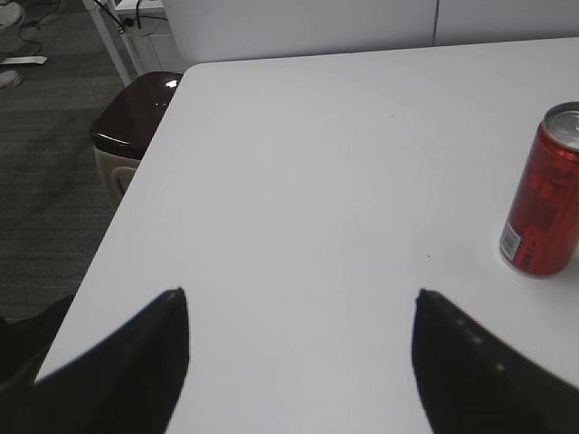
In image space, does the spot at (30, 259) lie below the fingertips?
No.
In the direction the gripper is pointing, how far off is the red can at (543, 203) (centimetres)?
Approximately 20.3 centimetres.
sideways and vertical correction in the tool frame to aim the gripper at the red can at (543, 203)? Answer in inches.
The gripper should go 7.0 inches right and 1.6 inches down.
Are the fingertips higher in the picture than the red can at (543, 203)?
No.
